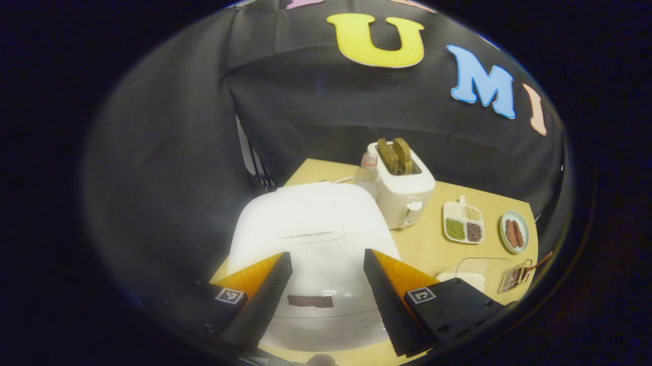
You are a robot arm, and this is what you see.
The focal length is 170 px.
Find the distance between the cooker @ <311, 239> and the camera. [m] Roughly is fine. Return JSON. {"answer_m": 0.20}
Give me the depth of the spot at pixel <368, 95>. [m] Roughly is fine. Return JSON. {"answer_m": 0.50}
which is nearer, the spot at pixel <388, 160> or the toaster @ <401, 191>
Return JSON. {"answer": "toaster @ <401, 191>"}
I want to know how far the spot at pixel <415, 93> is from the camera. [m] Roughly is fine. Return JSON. {"answer_m": 0.43}
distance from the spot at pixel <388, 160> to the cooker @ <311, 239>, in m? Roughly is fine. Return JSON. {"answer_m": 0.29}
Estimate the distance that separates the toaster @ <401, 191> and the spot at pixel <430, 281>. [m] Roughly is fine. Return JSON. {"answer_m": 0.28}
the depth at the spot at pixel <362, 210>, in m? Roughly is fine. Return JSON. {"answer_m": 0.24}
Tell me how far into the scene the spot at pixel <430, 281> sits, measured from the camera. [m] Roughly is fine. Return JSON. {"answer_m": 0.08}
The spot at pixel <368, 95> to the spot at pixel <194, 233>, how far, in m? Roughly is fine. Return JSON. {"answer_m": 1.00}
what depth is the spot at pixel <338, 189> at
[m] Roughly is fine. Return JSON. {"answer_m": 0.28}
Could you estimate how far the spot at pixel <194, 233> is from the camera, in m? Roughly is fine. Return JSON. {"answer_m": 0.56}
